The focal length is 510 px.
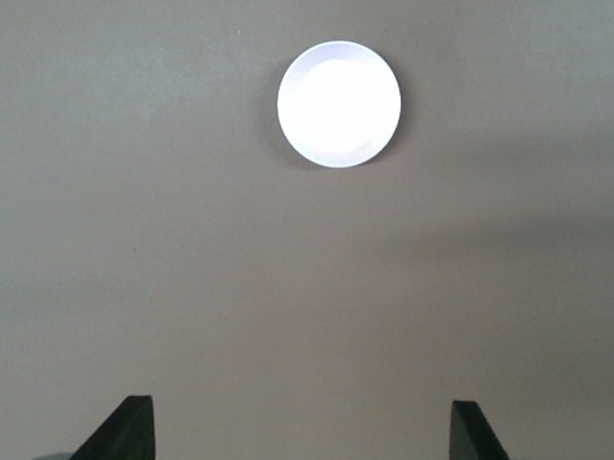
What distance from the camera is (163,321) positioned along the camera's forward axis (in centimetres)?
61.4

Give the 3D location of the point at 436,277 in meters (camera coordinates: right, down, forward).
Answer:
(0.149, 0.055, 0.571)

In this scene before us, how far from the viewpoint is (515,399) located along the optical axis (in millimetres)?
596

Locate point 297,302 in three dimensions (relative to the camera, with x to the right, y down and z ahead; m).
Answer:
(-0.011, 0.085, 0.593)

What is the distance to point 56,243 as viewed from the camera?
603mm

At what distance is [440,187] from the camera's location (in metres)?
0.55

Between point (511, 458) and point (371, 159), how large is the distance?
41.6 centimetres

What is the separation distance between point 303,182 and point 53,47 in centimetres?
30.1

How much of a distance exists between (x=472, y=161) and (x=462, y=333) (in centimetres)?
20.1

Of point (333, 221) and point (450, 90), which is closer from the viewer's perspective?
point (450, 90)

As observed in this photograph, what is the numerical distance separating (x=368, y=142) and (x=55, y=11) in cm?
35.6

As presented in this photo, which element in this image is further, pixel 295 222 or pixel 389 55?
pixel 295 222

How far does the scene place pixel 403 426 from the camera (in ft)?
2.03

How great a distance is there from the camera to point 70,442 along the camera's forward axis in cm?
66.6

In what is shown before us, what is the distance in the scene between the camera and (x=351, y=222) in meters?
0.57

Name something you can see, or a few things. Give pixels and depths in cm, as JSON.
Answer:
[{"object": "white plate", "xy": [340, 104], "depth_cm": 52.5}]

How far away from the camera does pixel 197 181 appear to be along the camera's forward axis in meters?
0.57

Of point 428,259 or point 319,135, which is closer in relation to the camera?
point 319,135
